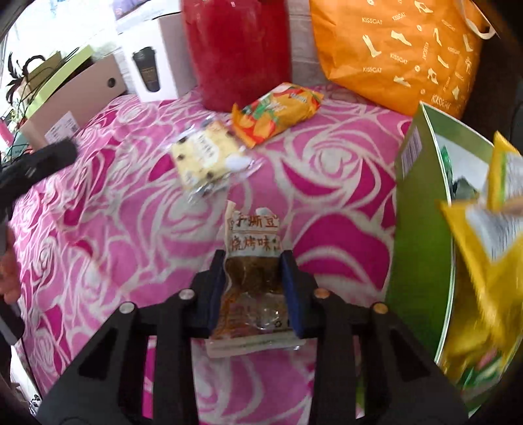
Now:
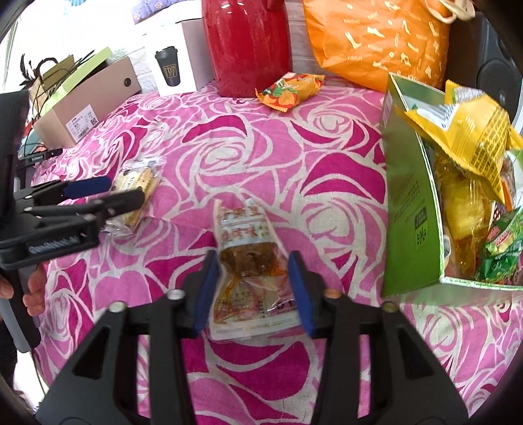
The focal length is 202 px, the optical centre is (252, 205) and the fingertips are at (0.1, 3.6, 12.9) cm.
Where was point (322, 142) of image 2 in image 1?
[318, 194]
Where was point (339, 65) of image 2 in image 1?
[350, 78]
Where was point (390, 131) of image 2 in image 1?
[406, 177]
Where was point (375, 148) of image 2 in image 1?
[385, 204]
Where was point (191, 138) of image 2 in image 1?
[158, 175]
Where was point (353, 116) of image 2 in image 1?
[364, 151]
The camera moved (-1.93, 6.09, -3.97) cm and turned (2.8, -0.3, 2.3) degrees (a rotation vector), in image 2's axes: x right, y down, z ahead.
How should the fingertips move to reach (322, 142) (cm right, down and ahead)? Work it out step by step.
Same point in image 1: (318, 194)
Lens distortion: too large to triangulate
Estimated depth ≈ 18.8 cm
Right of the camera ≈ 7.1 cm
Down from the camera ≈ -6.4 cm
Offset = (right, down, depth) - fingertips = (7.1, -6.4, 18.8) - (0.1, 3.6, 12.9) = (7.0, -10.0, 5.9) cm
Between the fingers? no
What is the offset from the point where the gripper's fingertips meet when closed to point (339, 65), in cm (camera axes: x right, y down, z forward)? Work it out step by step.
Same point in image 1: (350, 78)
Lens distortion: too large to triangulate
Estimated depth ≈ 20.7 cm
Right of the camera ≈ 11.9 cm
Down from the camera ≈ -19.1 cm
Offset = (right, down, depth) - fingertips = (11.9, -19.1, 20.7) - (0.1, 3.6, 12.9) = (11.8, -22.7, 7.8) cm
Between the fingers? no
